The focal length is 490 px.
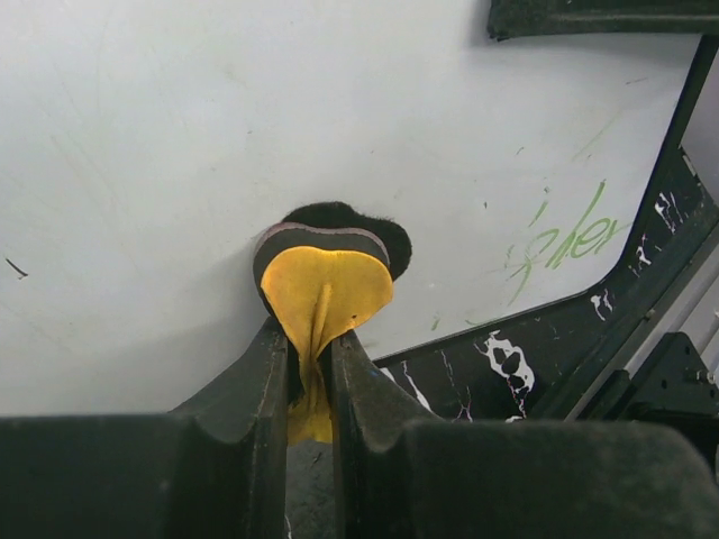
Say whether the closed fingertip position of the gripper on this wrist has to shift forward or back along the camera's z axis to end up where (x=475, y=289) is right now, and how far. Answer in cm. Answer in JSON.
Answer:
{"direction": "forward", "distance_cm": 2.2}

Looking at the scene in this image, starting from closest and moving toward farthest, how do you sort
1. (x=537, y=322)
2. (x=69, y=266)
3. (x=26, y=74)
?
(x=26, y=74)
(x=69, y=266)
(x=537, y=322)

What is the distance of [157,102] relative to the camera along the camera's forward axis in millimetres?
98

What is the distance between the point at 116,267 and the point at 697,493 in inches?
4.68

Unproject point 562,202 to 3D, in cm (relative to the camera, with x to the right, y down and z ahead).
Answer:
(6.3, -2.1, 15.8)

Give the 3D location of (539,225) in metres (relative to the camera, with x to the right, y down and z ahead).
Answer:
(0.057, -0.014, 0.161)

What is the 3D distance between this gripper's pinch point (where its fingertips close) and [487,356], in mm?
177

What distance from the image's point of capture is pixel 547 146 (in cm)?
14.2

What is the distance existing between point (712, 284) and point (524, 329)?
22.9 centimetres

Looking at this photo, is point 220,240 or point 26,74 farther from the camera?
point 220,240

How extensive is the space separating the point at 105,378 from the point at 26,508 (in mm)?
121

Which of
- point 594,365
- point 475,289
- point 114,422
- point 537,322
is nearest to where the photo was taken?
point 114,422

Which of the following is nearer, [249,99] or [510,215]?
[249,99]

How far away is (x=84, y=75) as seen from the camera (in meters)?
0.091

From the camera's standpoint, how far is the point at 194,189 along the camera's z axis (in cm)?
11.2

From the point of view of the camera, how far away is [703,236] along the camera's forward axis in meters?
0.453

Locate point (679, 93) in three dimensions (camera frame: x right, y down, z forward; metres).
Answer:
(0.091, -0.050, 0.147)

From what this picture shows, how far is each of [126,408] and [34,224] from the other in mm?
67

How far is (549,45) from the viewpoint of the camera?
123 mm

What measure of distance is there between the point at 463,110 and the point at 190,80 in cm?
6.6

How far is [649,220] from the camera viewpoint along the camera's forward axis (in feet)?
1.309

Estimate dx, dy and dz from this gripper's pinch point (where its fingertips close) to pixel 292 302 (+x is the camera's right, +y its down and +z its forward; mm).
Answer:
(-1, -11, -30)

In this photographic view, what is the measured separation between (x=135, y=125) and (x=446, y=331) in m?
0.125

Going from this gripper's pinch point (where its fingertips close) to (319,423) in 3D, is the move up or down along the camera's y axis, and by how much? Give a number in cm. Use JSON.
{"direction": "down", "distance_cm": 2.2}

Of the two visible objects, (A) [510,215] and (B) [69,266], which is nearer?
(B) [69,266]

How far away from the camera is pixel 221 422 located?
7.0cm

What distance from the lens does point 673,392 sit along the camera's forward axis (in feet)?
1.206
